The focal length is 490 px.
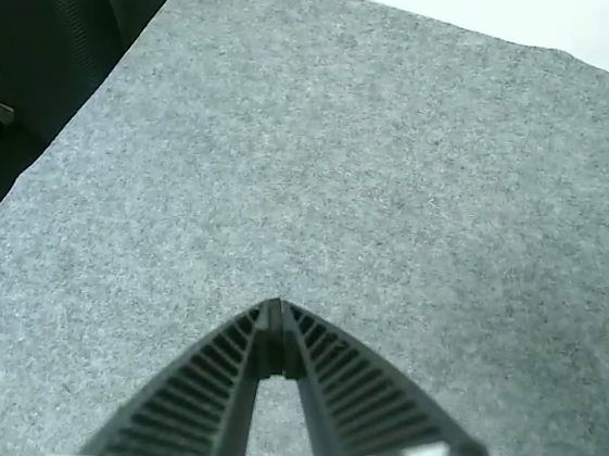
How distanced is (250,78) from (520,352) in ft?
1.05

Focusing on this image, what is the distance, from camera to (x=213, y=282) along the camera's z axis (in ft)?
1.24

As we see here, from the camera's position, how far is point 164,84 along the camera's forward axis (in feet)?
1.52

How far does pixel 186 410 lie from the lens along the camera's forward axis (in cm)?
9.1

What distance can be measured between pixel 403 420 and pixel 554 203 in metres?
0.34

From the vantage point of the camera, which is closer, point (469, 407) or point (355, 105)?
point (469, 407)

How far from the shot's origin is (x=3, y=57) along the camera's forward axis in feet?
2.10

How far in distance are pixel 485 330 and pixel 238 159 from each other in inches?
9.41

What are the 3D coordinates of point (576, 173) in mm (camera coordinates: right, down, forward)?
(211, -42, 378)

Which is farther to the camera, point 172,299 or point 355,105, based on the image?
point 355,105

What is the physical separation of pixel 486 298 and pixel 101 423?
28.6 cm

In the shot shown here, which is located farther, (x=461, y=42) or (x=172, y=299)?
(x=461, y=42)

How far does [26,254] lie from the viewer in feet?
1.34

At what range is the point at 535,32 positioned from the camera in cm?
42.0

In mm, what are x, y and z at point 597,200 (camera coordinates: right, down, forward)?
(221, -21, 368)

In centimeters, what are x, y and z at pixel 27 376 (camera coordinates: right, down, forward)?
(-20.5, 11.0, 36.7)

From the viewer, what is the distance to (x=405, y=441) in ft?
0.27

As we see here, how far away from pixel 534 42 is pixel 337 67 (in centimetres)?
17.3

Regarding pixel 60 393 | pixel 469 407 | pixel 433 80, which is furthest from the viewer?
pixel 433 80

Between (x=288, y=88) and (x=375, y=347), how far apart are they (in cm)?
24.3

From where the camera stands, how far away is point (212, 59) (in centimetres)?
47.0

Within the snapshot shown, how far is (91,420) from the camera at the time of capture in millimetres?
348

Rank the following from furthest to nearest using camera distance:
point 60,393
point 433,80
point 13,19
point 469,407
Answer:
point 13,19, point 433,80, point 60,393, point 469,407
